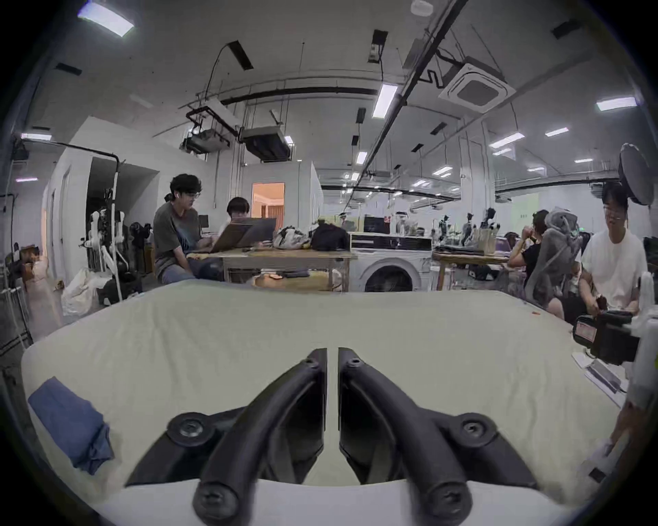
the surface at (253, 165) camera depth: 18.0ft
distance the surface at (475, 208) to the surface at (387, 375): 21.9ft
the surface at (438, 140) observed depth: 20.5ft
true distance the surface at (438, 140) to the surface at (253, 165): 23.9ft
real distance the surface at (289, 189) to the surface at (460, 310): 19.5ft
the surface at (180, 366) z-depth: 1.0ft
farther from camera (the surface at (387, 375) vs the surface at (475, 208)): The surface at (475, 208)
